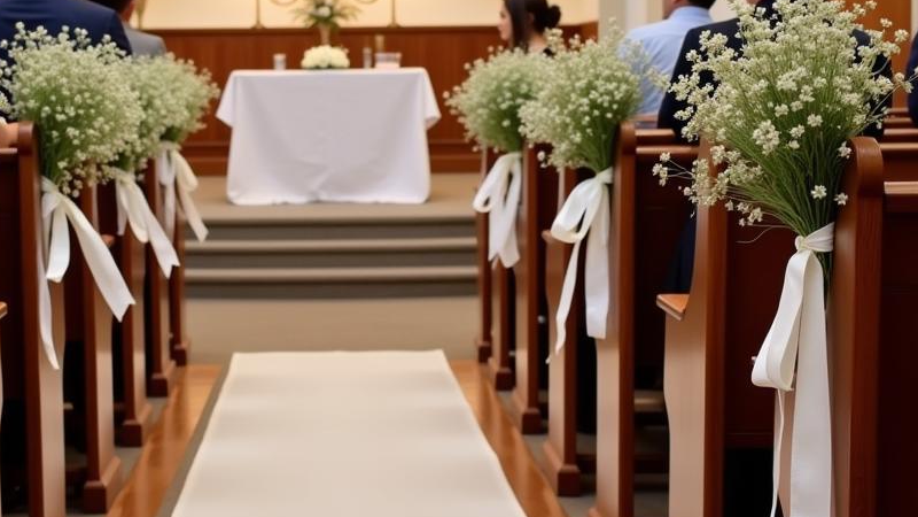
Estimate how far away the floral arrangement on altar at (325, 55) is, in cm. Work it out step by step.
Endpoints: (301, 59), (349, 59)
True span ≈ 31.1 cm
Apparent span = 349 - 301 = 48 px
Focal length ≈ 1680 px
Depth = focal length * true span / apparent span = 1680 * 31.1 / 48 = 1088.5 cm
